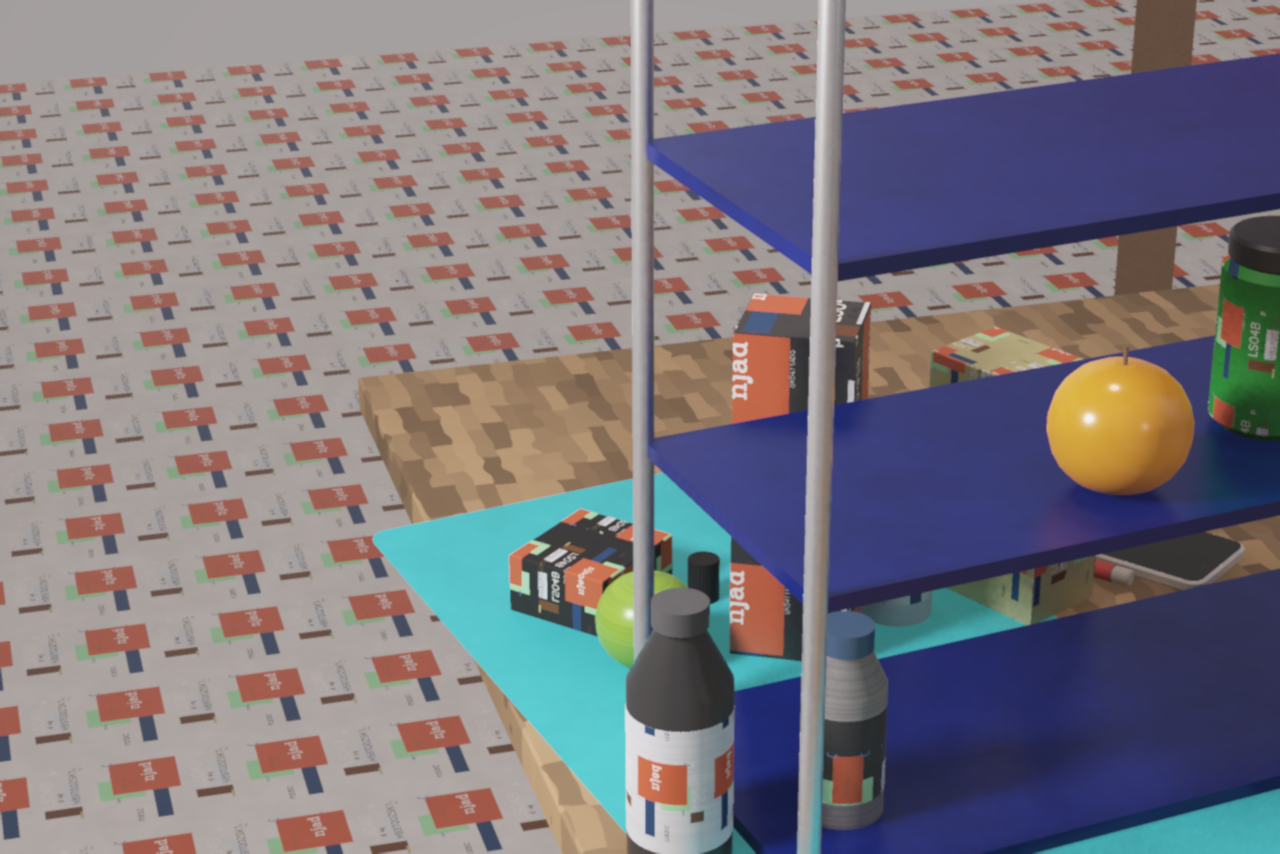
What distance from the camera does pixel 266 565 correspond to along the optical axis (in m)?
3.596

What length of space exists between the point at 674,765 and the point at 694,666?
0.177 feet

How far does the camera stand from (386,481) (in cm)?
384.6

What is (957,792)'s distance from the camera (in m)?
1.412

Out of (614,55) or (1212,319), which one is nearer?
(1212,319)

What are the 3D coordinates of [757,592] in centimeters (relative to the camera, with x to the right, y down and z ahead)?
(7.1, 9.9, 155.1)

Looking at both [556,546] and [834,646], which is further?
[556,546]

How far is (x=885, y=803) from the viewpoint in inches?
55.20

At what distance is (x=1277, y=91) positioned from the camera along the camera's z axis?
56.34 inches

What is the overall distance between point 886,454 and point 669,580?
0.195 metres

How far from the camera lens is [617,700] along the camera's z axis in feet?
4.994

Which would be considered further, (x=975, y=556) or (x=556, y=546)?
(x=556, y=546)

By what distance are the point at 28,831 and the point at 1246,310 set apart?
77.47 inches

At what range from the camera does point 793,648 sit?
156.1 centimetres

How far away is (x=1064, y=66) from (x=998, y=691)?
14.825 ft

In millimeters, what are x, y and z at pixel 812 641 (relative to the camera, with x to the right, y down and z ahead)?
(84, 104, 1253)

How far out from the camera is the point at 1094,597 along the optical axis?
1.641m
